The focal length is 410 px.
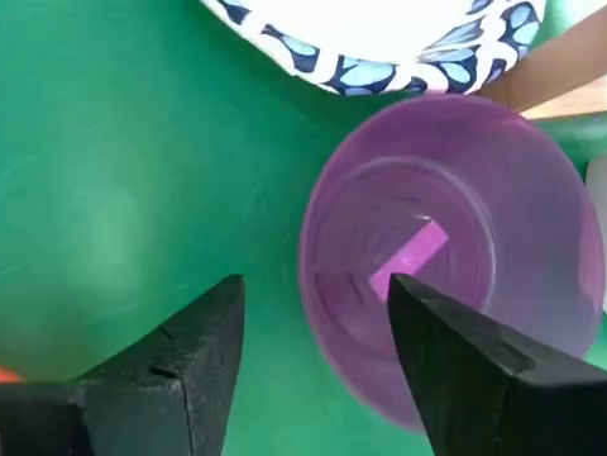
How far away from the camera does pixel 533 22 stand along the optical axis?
152 mm

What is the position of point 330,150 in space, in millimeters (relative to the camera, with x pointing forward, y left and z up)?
(175, -11, 33)

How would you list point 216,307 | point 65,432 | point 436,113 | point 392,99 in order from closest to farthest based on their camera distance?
point 65,432
point 216,307
point 436,113
point 392,99

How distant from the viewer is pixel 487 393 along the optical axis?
0.220 feet

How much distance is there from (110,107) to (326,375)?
5.48 inches

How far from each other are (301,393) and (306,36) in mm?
146

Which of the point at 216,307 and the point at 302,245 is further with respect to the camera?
the point at 302,245

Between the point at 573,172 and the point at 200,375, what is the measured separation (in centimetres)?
15.9

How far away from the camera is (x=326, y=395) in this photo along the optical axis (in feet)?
0.55

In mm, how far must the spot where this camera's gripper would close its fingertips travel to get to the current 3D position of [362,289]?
57

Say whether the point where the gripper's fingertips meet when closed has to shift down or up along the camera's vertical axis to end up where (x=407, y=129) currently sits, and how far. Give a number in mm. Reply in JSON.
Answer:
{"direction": "up", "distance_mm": 55}

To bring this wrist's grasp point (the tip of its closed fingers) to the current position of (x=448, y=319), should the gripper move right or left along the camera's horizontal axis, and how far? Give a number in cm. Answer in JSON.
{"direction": "right", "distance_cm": 2.1}

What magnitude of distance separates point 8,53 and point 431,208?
178 mm

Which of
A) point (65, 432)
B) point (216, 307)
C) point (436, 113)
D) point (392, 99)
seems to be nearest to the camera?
point (65, 432)

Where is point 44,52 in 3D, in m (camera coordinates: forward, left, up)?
(0.157, 0.102, 0.069)

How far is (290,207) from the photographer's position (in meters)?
0.17

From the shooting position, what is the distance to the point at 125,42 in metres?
0.16

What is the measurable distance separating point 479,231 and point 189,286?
0.12 m

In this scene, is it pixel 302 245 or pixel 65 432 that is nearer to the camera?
pixel 65 432

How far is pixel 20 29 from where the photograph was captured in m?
0.16

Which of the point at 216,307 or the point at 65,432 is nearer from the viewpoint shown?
the point at 65,432

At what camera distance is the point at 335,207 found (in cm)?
16.0

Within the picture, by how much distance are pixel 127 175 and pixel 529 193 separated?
0.16m

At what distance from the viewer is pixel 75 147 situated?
0.514 ft

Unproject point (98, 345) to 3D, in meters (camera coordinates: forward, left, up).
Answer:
(0.150, 0.077, -0.044)

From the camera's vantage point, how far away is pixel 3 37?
0.15 m

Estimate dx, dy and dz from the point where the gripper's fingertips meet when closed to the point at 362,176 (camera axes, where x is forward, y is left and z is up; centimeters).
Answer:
(5.1, -1.6, 3.9)
